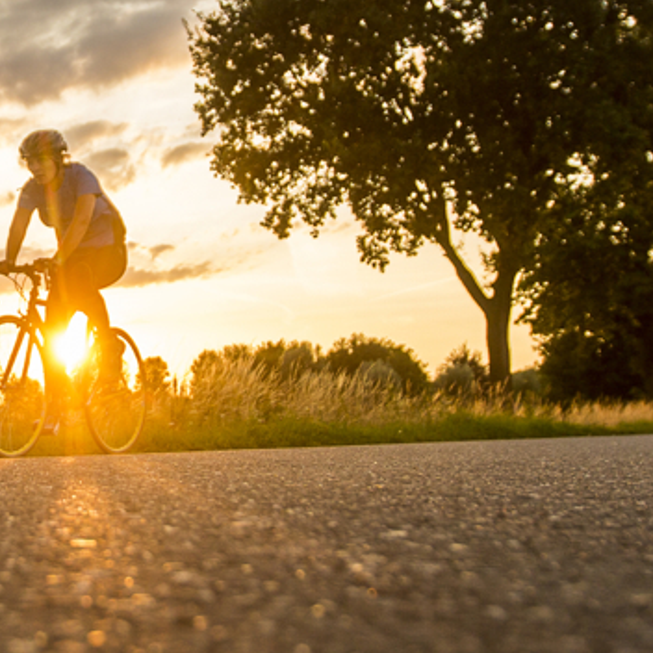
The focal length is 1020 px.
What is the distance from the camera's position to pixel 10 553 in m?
2.53

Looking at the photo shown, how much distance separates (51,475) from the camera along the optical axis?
207 inches

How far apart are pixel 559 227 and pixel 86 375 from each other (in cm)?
1717

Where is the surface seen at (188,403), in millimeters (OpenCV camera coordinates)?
(-1572, 892, 11659)

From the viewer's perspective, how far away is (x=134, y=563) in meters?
2.40

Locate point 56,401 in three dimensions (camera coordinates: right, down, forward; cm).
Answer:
(-197, 56, 750)

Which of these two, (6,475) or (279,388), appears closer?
(6,475)

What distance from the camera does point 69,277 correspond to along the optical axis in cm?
751

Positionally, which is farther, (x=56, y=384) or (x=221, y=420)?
(x=221, y=420)

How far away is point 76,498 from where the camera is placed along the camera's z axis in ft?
13.0

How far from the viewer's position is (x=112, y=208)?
7532mm

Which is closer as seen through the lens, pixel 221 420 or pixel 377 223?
pixel 221 420

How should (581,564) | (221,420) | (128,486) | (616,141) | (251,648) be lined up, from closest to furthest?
(251,648)
(581,564)
(128,486)
(221,420)
(616,141)

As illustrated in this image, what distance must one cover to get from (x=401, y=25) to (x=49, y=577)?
22375 mm

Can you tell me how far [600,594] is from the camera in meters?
1.98

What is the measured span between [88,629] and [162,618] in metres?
0.14

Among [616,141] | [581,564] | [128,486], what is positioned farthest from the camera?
[616,141]

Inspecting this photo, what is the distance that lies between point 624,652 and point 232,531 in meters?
1.55

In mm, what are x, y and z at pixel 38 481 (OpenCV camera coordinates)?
(-1382, 745, 4856)

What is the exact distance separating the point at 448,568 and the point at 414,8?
22846mm

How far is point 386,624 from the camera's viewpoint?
1.74 m

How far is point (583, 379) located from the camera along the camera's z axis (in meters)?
38.1

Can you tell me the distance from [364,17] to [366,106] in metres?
1.80
